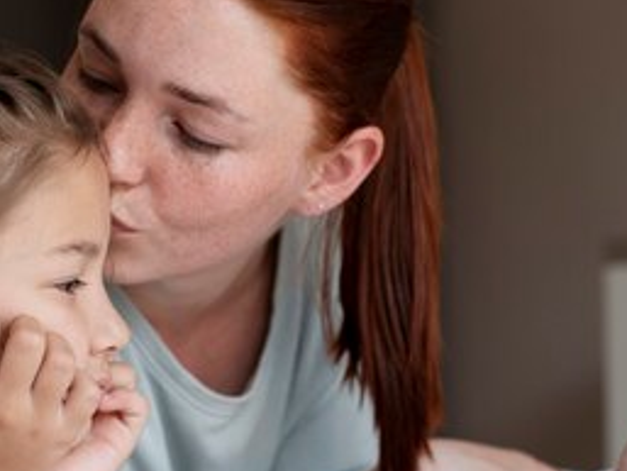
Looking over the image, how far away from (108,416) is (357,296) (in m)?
0.36

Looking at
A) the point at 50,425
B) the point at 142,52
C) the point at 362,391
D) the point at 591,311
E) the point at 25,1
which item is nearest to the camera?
the point at 50,425

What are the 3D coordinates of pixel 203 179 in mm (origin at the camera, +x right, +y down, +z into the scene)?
(-84, -43, 1420)

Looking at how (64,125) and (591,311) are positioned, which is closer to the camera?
(64,125)

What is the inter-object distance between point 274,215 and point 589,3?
2.12 meters

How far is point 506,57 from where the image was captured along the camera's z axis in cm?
370

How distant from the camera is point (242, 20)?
1416 mm

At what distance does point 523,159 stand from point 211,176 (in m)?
2.29

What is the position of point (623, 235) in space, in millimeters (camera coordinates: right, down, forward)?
(554, 1, 3379)

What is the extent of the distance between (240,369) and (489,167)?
211 centimetres

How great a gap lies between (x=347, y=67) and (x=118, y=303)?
28 centimetres

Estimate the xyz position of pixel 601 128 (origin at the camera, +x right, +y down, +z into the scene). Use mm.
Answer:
(534, -199, 3506)

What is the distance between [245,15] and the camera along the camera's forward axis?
4.65ft

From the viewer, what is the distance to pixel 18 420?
1.08m

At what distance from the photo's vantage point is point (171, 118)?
1.41m

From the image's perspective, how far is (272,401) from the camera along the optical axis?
167 cm

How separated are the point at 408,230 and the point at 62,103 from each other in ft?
1.50

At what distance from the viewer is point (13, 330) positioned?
111 centimetres

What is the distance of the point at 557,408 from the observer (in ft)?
11.8

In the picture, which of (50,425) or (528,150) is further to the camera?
(528,150)

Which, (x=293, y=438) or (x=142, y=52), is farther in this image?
(x=293, y=438)

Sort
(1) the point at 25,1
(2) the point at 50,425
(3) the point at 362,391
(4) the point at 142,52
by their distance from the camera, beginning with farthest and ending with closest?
1. (1) the point at 25,1
2. (3) the point at 362,391
3. (4) the point at 142,52
4. (2) the point at 50,425

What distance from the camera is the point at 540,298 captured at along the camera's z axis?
11.9 ft
